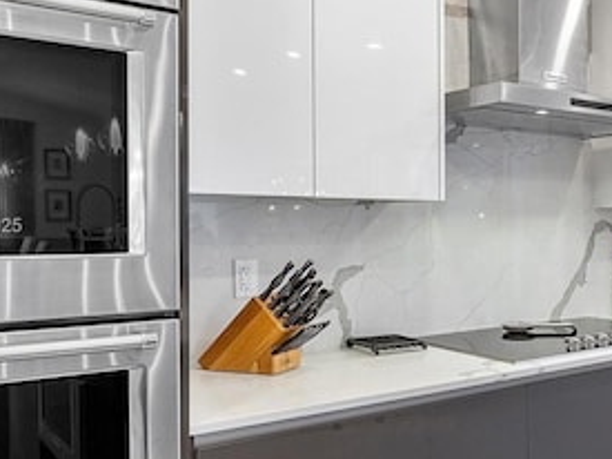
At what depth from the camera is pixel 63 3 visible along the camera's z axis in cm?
141

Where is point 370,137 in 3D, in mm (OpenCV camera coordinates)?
(191, -263, 2141)

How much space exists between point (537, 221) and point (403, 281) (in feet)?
2.30

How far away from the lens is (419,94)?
7.26 feet

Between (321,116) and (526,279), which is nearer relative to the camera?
(321,116)

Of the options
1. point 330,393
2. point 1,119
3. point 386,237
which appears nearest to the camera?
point 1,119

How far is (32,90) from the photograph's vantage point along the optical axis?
1.41 m

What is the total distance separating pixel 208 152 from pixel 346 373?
0.68 meters

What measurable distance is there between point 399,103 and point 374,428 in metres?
0.94

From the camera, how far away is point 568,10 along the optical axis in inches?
99.4

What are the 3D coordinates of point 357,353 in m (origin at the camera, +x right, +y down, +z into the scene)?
(0.17, 0.39, 2.36)

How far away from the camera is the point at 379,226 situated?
2557mm

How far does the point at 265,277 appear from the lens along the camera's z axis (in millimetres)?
2355

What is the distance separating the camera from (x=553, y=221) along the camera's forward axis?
117 inches

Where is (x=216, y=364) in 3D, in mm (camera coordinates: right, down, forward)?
(-229, 368, 2132)

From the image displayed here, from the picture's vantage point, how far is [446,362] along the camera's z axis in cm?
214

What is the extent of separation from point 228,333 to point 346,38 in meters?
0.88

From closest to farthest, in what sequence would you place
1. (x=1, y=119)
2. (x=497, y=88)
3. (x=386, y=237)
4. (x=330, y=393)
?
(x=1, y=119) < (x=330, y=393) < (x=497, y=88) < (x=386, y=237)

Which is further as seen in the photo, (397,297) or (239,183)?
(397,297)

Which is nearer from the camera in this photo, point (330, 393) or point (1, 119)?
point (1, 119)

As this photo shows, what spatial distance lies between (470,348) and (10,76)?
154cm

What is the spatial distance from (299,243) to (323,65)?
605mm

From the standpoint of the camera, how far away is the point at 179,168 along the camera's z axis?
1530 mm
